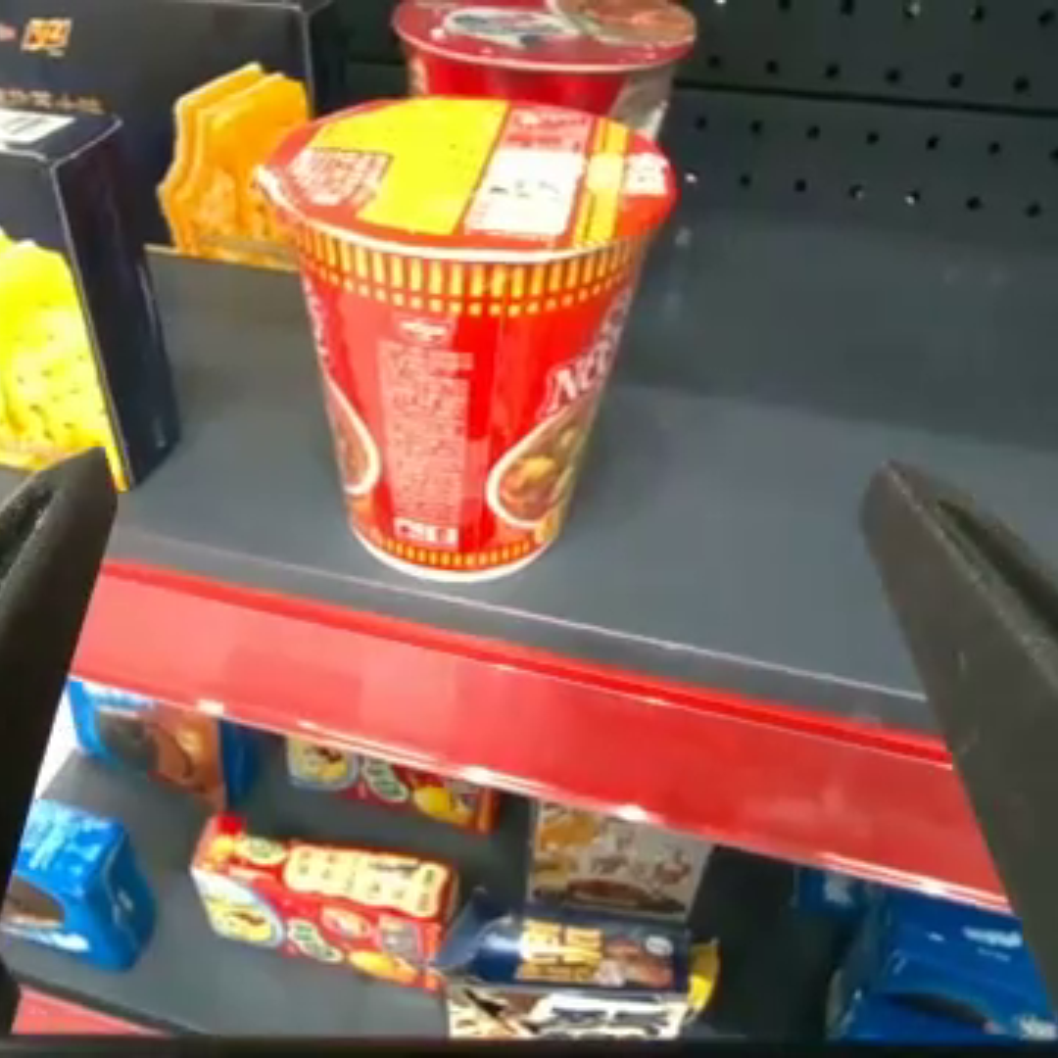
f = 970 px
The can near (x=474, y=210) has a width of 76 mm.
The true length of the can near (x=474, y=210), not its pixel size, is 121 mm.
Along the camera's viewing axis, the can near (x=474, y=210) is 210 mm out.
